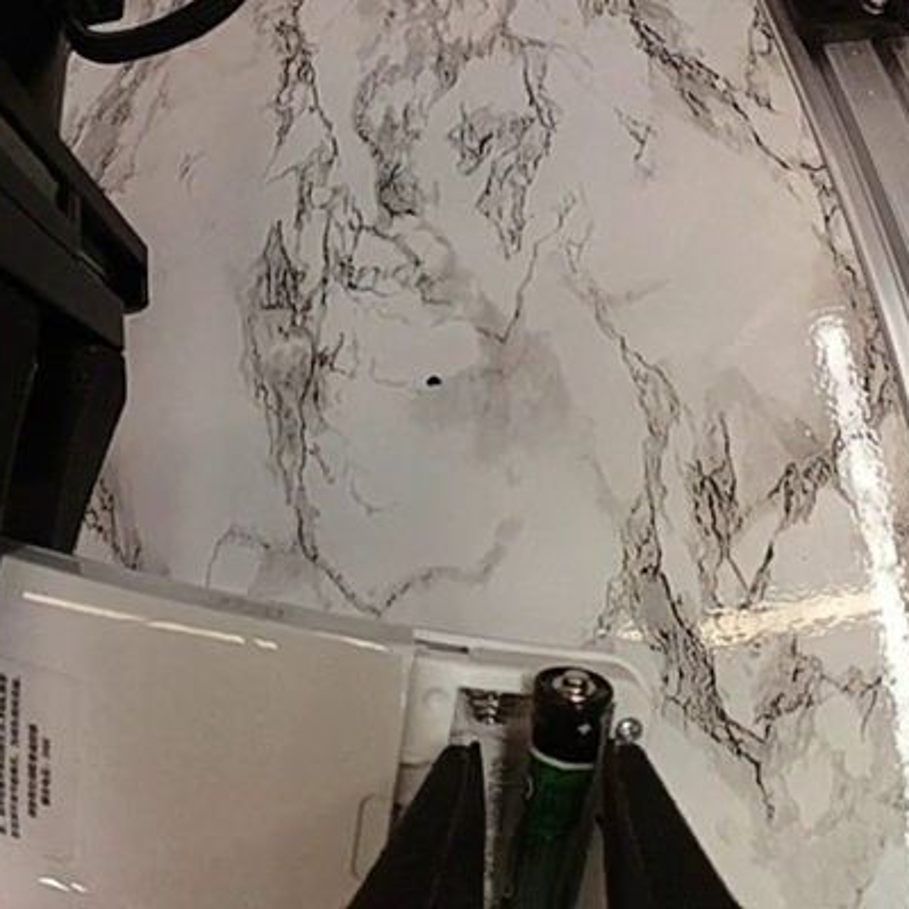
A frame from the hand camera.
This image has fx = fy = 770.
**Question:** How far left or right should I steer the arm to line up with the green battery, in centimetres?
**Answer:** right 0.4

